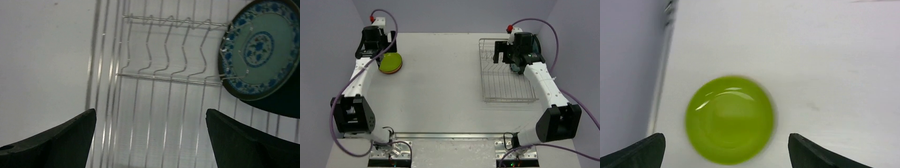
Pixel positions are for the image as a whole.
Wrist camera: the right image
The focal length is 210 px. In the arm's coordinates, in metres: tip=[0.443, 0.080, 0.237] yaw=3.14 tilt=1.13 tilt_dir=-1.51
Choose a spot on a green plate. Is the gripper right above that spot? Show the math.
Green plate: pixel (730, 120)
Spot straight below the gripper: (750, 154)
Error right in the picture ≈ -0.035 m
Error up in the picture ≈ 0.062 m
Picture right, in the arm's axes = (cos(yaw), sin(yaw)) = (cos(3.14), sin(3.14)) = (-1.000, 0.002)
Picture up, in the arm's axes = (-sin(yaw), cos(yaw)) = (-0.002, -1.000)
Move = error right × picture right + error up × picture up = -0.035 × (-1.000, 0.002) + 0.062 × (-0.002, -1.000) = (0.035, -0.062) m
New position = tip + move = (0.443, 0.080) + (0.035, -0.062) = (0.478, 0.018) m
Length of the move = √(0.035² + (-0.062)²) = 0.071 m
Lined up (within 0.02 m)? 0.071 ≥ 0.02, so no
